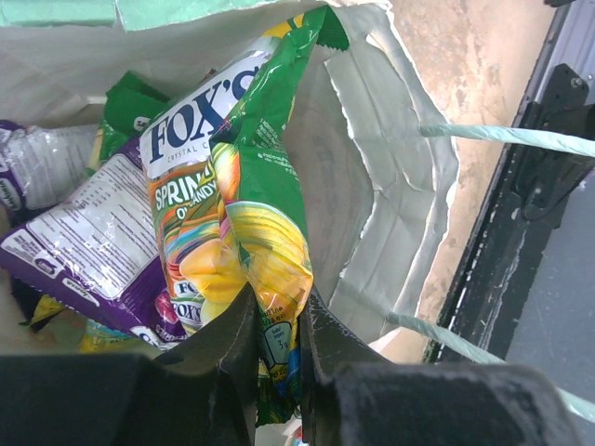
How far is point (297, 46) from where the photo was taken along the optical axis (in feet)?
0.432

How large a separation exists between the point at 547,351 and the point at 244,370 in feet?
2.023

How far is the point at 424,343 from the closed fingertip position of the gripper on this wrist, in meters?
0.371

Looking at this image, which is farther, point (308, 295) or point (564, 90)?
point (564, 90)

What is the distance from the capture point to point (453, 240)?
1.529 ft

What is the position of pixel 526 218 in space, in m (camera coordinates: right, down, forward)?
(0.315, -0.010, 0.503)

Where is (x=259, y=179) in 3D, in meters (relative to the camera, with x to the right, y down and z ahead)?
(-0.014, -0.015, 0.118)

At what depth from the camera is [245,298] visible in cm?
11.7

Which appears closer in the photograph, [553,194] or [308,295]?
[308,295]

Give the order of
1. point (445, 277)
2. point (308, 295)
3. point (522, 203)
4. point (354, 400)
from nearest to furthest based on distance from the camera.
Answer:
point (354, 400) → point (308, 295) → point (445, 277) → point (522, 203)

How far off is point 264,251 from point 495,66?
50.2 centimetres

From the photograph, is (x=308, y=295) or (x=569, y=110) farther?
(x=569, y=110)

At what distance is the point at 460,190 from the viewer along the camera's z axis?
46.5cm

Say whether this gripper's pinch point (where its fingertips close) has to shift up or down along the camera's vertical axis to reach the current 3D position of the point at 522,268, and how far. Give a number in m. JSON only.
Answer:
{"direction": "down", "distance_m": 0.034}

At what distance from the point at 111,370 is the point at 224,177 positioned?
0.293ft

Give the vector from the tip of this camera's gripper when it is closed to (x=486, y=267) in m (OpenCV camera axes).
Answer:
(0.257, 0.031, 0.337)

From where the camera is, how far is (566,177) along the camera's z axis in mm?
514

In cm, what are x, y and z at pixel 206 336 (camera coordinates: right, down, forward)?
(-2.3, 2.7, 8.7)

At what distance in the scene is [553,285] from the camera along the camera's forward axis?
1.744 ft

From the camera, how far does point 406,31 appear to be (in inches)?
16.61

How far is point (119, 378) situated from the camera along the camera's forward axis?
32 mm

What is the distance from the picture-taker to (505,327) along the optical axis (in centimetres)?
49.9

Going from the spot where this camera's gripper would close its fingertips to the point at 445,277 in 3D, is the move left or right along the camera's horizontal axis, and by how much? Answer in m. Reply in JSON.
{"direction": "right", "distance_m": 0.194}

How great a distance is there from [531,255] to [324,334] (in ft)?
1.743

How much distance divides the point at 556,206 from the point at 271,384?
22.25 inches

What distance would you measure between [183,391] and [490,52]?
559 millimetres

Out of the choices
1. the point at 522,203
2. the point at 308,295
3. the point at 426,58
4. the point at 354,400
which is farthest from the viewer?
the point at 522,203
